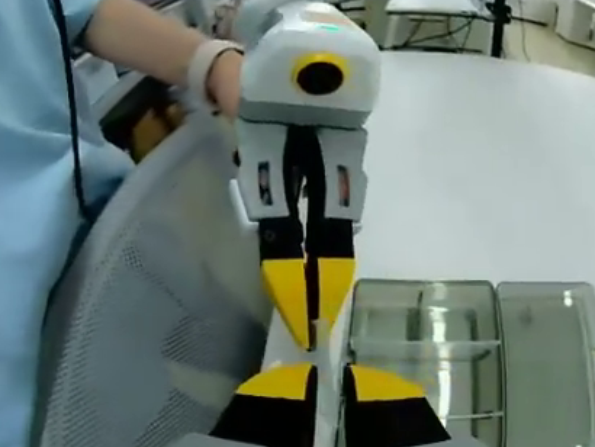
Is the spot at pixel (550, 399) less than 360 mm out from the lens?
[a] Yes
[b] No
[a]
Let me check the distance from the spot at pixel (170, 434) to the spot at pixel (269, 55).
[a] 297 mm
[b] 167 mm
[a]
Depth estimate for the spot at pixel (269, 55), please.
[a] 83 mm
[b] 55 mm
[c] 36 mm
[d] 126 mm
[d]
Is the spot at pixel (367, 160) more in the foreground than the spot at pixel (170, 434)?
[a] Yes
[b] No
[b]
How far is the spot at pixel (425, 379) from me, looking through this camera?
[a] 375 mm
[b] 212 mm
[b]
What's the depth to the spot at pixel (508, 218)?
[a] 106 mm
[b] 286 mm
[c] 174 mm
[b]
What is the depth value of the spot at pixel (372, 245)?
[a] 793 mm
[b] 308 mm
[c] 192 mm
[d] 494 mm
[b]
